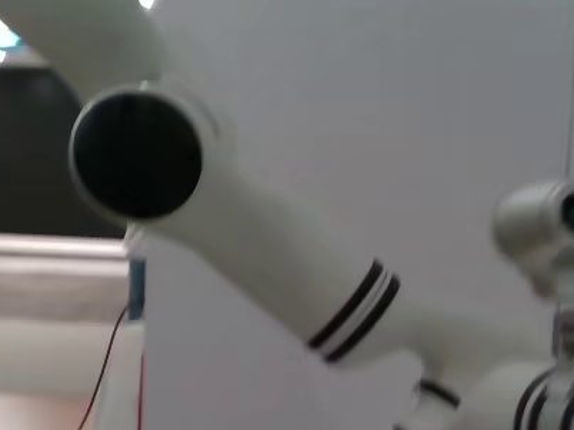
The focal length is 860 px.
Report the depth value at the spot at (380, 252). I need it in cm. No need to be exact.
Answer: 72 cm
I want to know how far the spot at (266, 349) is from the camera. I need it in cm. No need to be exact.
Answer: 75 cm
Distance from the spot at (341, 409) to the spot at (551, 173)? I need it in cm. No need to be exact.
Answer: 27 cm
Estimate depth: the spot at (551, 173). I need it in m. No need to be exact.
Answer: 0.69 m
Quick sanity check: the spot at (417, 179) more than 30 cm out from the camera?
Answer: Yep
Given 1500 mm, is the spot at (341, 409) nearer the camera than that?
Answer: Yep
